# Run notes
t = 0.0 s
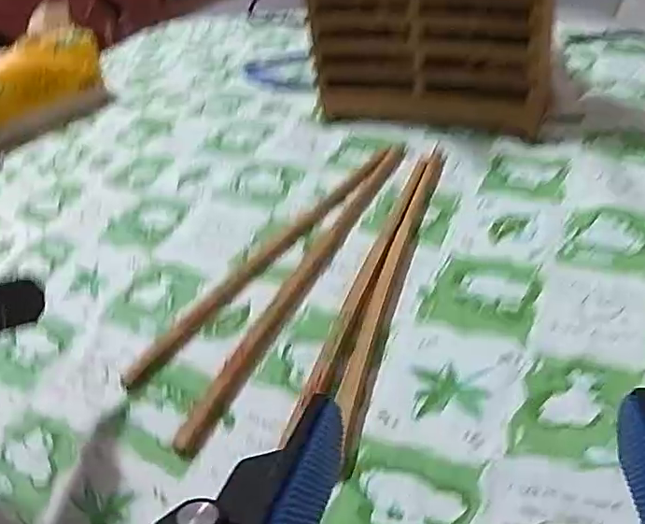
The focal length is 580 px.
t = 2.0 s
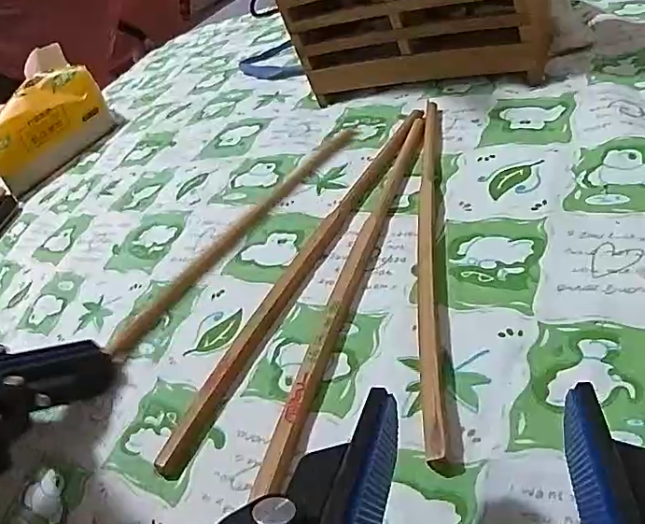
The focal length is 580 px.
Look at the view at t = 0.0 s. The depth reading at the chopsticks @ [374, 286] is 24 centimeters.
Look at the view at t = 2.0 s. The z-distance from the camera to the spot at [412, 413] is 16 centimeters.
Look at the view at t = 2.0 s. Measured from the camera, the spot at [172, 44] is 71 centimeters away.
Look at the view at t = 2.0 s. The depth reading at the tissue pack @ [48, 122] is 46 centimeters.
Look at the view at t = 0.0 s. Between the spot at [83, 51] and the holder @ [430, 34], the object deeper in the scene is the spot at [83, 51].
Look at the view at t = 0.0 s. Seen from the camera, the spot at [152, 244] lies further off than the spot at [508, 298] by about 7 centimeters.
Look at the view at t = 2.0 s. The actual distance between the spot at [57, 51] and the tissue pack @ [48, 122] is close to 9 centimeters.
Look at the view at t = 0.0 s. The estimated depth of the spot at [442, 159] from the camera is 31 centimeters.
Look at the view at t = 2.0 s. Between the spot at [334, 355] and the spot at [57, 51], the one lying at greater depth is the spot at [57, 51].
